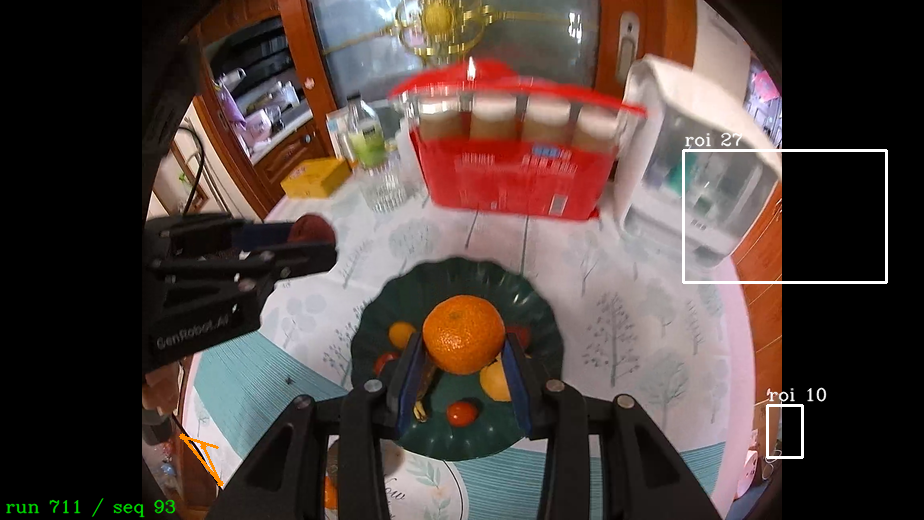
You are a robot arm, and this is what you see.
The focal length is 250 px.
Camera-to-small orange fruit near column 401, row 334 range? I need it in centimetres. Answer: 26.0
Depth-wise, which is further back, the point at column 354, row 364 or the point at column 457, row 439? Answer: point at column 354, row 364
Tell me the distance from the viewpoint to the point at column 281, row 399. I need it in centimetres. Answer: 24.4
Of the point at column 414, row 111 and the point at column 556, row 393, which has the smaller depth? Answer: point at column 556, row 393
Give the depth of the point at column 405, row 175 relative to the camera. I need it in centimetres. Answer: 42.2
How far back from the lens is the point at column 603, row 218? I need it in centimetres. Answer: 37.3
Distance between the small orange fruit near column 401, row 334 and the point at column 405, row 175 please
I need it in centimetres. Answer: 30.2
